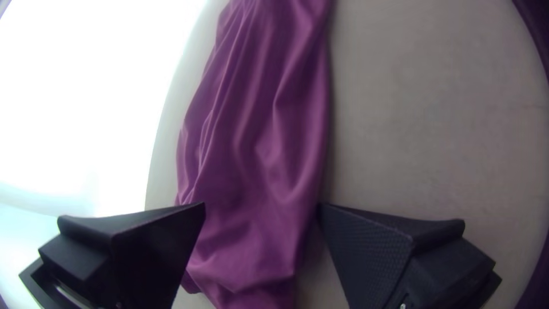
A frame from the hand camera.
[INFO] larger camera distance the spot at pixel (175, 165) or the spot at pixel (297, 84): the spot at pixel (175, 165)
[INFO] Distance (the spot at pixel (205, 87), the shirt near (251, 143)): 0.11 m
[INFO] camera-to-spot at pixel (205, 87) distance: 0.20 m
[INFO] the shirt near (251, 143) z distance from camera: 0.14 m
[INFO] measured distance the spot at pixel (403, 145) to the spot at pixel (175, 165): 0.26 m
